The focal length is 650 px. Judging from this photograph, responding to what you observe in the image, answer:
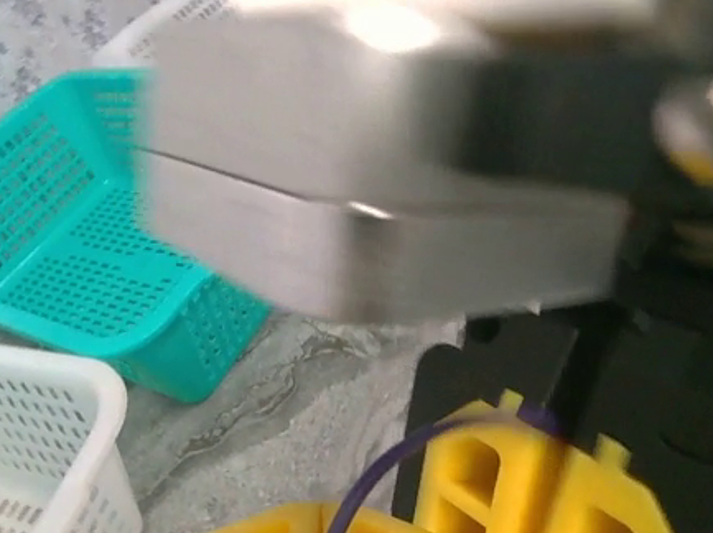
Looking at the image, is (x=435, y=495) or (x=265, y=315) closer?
(x=435, y=495)

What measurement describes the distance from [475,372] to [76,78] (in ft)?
1.92

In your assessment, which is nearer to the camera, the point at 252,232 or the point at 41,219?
the point at 252,232

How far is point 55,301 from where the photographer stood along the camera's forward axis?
0.52m

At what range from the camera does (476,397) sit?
0.354 ft

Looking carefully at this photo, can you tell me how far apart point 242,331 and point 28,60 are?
1.335 ft

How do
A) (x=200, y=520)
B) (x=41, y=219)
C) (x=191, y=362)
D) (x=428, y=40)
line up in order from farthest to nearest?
(x=41, y=219) → (x=191, y=362) → (x=200, y=520) → (x=428, y=40)

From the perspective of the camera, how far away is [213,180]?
0.189ft

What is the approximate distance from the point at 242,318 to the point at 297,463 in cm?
9.9

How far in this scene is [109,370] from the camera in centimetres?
29.4

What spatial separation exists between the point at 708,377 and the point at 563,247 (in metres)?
0.04

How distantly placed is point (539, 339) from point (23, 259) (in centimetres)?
57.8

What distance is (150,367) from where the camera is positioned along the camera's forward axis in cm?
34.7

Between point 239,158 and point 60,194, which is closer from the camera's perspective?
point 239,158

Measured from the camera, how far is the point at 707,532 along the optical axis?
79mm

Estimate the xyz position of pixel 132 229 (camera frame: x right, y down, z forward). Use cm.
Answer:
(-20.1, -3.3, 56.8)

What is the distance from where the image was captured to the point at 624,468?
87mm

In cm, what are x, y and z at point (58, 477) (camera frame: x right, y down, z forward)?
(-17.7, 12.6, 36.6)

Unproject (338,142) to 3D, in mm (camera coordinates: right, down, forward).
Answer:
(-1, -9, 45)

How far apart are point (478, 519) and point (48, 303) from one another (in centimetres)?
49.9

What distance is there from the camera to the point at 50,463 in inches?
14.13

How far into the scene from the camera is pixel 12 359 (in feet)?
1.04

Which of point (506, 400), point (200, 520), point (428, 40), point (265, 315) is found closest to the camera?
point (428, 40)
